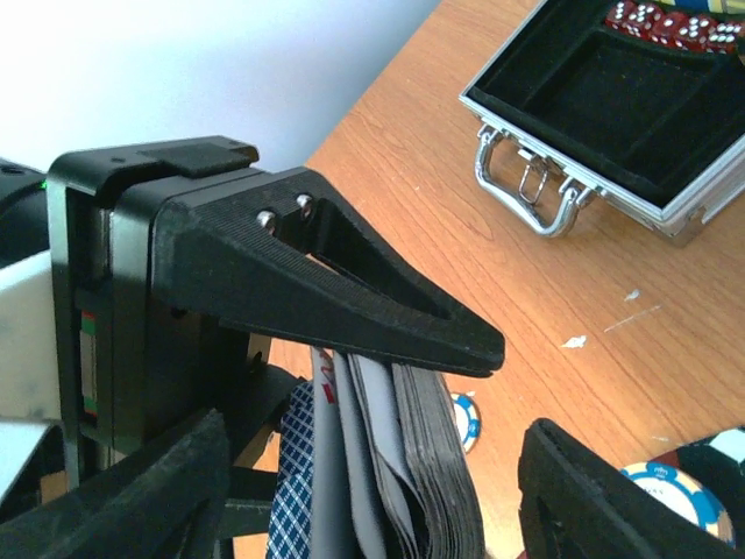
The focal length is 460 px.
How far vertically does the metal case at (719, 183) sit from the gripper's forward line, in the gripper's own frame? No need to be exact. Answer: 14mm up
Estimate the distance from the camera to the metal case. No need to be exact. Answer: 211mm
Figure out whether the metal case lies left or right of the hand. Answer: Right
